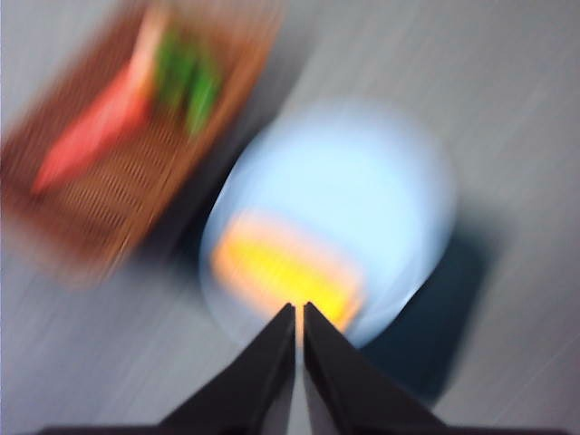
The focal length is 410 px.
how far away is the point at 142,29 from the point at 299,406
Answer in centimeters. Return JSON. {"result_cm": 40.6}
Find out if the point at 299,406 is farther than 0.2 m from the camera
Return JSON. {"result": true}
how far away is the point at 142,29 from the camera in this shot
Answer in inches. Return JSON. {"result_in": 17.4}
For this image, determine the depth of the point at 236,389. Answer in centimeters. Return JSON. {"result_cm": 7.5}
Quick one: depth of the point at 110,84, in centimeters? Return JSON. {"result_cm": 44.5}
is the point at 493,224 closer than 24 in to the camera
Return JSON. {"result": true}
